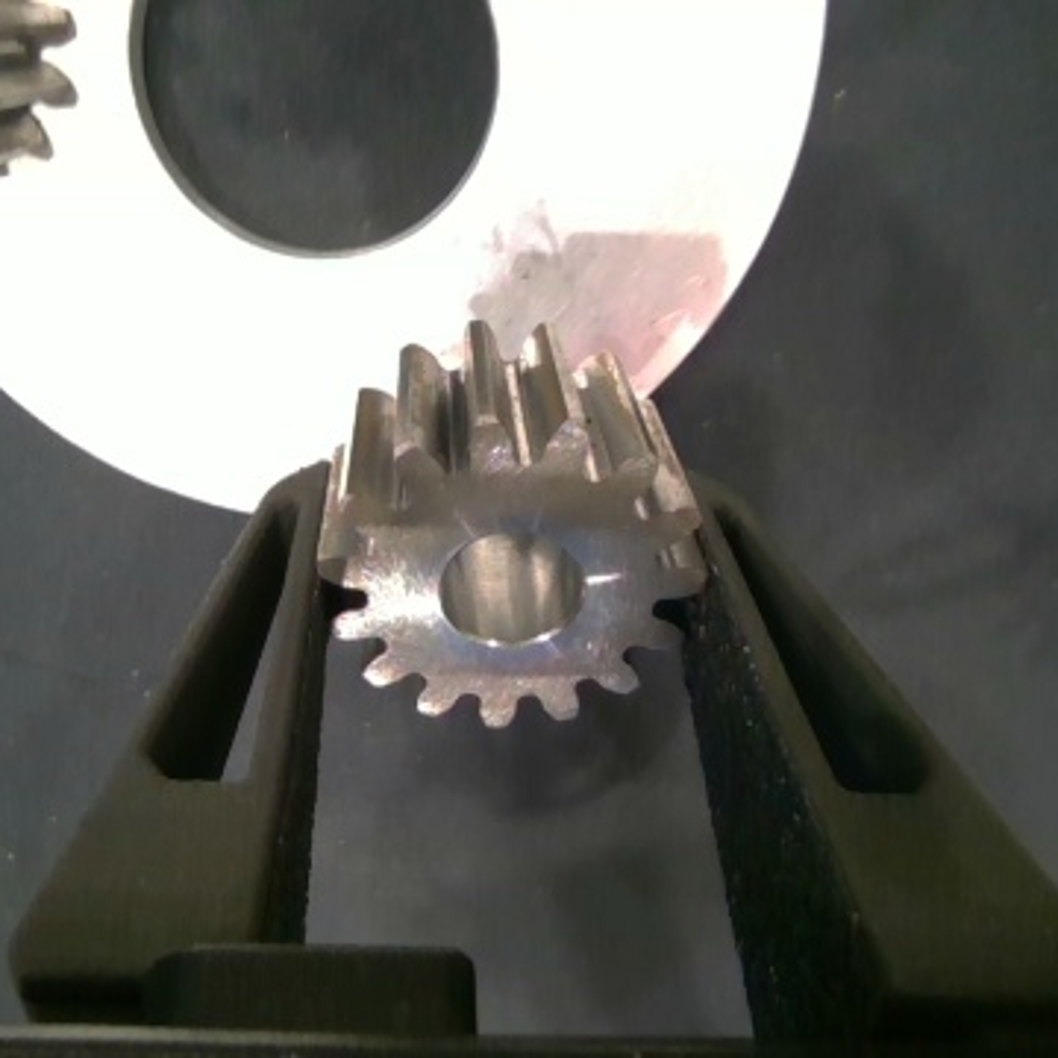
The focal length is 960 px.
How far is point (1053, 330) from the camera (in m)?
0.156
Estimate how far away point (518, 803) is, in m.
0.204
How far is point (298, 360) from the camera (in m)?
0.151
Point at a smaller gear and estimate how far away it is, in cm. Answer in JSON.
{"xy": [501, 589], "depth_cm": 11.2}
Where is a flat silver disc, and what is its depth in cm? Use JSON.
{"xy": [742, 148], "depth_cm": 13.6}
